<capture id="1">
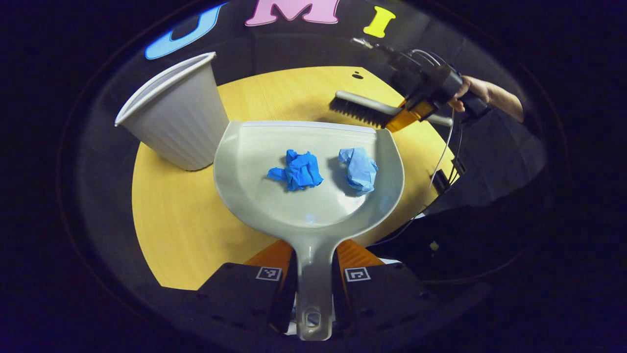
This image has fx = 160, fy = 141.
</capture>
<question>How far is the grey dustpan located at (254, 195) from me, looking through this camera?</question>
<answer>15.4 centimeters.</answer>
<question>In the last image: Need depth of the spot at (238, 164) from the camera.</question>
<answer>16.1 centimeters.</answer>
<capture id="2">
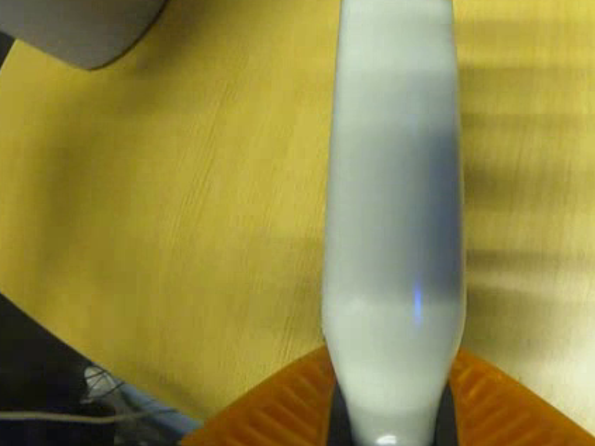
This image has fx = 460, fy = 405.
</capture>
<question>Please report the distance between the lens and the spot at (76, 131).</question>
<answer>39.8 centimeters.</answer>
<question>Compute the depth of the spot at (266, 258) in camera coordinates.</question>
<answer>27.5 centimeters.</answer>
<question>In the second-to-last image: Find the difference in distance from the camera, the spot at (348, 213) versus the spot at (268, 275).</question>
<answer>8.4 centimeters.</answer>
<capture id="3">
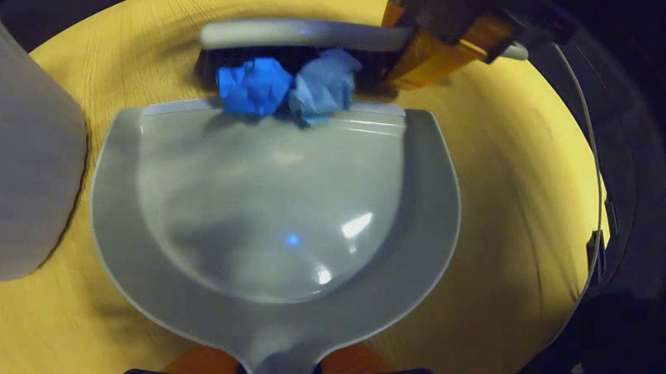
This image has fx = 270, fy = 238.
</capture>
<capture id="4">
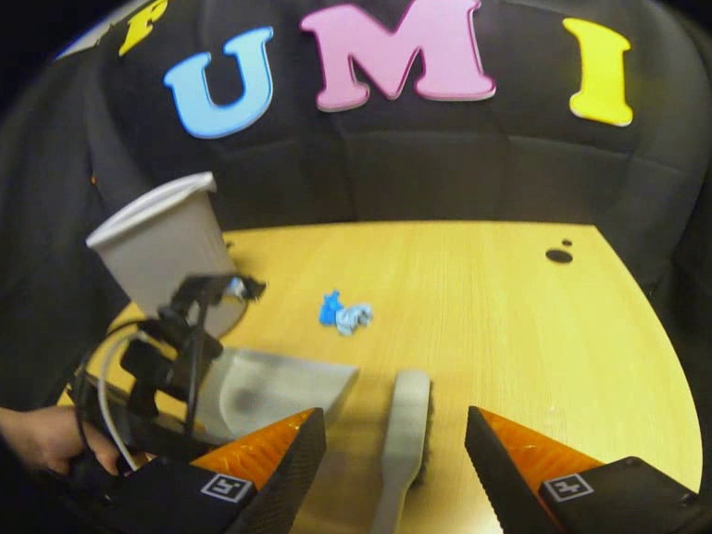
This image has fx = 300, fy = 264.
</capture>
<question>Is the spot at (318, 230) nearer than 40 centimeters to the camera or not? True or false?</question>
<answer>False.</answer>
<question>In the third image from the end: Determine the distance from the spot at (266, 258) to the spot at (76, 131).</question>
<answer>26.4 centimeters.</answer>
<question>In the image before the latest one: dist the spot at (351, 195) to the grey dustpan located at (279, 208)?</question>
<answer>4.7 centimeters.</answer>
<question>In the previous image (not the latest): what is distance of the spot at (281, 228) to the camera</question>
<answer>15.2 centimeters.</answer>
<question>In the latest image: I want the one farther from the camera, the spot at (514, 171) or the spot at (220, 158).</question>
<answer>The spot at (220, 158).</answer>
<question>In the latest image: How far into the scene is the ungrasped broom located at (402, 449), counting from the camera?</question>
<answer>20.4 centimeters.</answer>
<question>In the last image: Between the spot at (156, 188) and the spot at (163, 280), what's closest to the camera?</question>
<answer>The spot at (163, 280).</answer>
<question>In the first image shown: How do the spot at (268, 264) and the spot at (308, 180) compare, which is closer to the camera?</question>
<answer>The spot at (268, 264).</answer>
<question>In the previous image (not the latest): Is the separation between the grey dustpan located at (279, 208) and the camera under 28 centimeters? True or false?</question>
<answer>True.</answer>
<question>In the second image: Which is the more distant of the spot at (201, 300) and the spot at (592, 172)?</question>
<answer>The spot at (201, 300).</answer>
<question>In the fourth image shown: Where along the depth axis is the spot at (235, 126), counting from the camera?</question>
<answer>56.4 centimeters.</answer>
